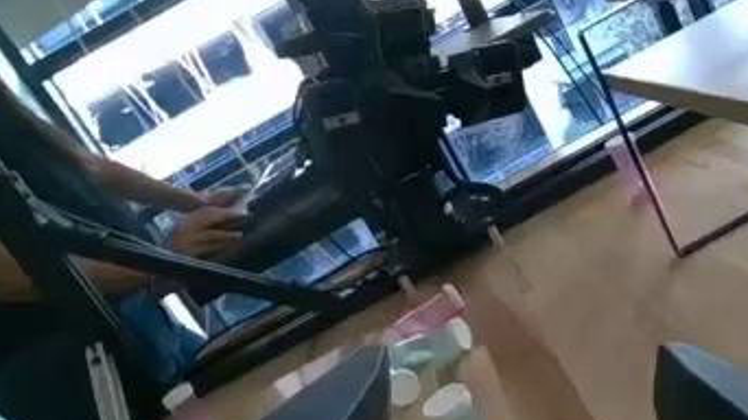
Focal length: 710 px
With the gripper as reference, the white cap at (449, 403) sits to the left.
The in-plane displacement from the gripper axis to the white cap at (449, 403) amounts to 2 cm left and 15 cm down.
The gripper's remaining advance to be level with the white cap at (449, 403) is 23 cm.
